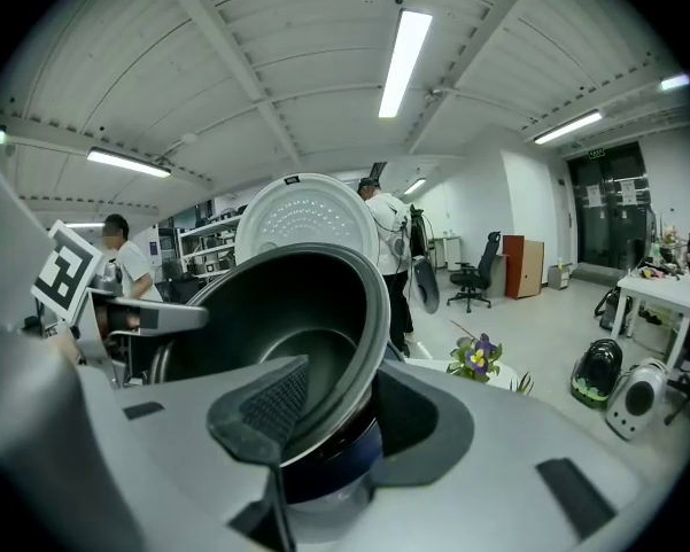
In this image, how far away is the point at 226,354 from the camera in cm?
16.9

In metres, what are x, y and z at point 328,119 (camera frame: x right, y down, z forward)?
(-0.211, -2.161, 1.899)

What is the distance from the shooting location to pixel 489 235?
2171 mm

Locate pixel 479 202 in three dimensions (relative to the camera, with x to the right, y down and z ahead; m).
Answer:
(2.572, -1.396, 2.687)

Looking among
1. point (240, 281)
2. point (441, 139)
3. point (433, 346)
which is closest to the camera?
point (240, 281)

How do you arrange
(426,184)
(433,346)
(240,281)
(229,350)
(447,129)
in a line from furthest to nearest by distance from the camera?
(426,184) → (447,129) → (433,346) → (240,281) → (229,350)

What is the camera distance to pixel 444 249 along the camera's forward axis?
3678mm

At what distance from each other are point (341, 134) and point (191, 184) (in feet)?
9.514

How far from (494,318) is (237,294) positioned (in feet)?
8.804

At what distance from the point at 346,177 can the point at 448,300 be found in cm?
551.9

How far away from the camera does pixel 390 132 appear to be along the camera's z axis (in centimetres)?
232.7

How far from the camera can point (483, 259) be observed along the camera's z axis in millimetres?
2208

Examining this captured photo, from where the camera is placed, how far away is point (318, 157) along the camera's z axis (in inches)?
109.78

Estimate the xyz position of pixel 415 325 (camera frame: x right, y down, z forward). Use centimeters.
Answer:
(92.0, 64.8, 214.3)

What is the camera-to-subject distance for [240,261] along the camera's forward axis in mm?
298

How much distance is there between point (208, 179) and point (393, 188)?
15.585ft

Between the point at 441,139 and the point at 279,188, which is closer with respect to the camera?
the point at 279,188

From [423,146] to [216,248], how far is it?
424.8cm

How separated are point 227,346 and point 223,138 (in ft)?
9.761

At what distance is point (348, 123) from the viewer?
2.025 metres

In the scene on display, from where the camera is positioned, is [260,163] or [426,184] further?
[426,184]

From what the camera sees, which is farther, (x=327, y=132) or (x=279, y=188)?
(x=327, y=132)

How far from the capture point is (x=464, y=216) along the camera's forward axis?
3.198 meters
